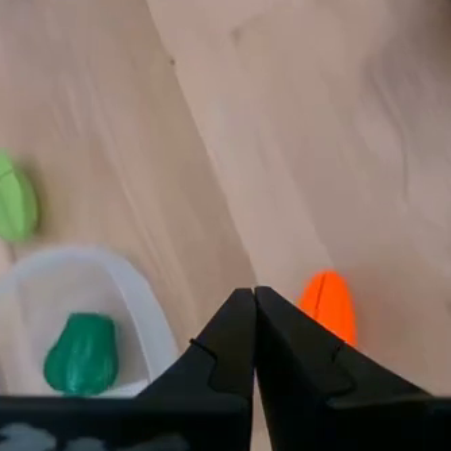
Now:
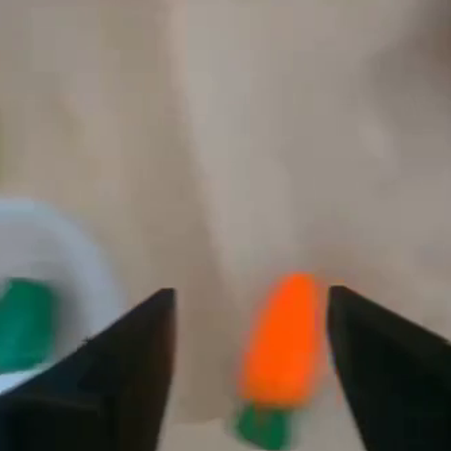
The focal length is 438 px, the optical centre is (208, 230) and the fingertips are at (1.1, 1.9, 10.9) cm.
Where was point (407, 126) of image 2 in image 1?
[404, 122]
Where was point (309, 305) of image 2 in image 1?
[345, 297]
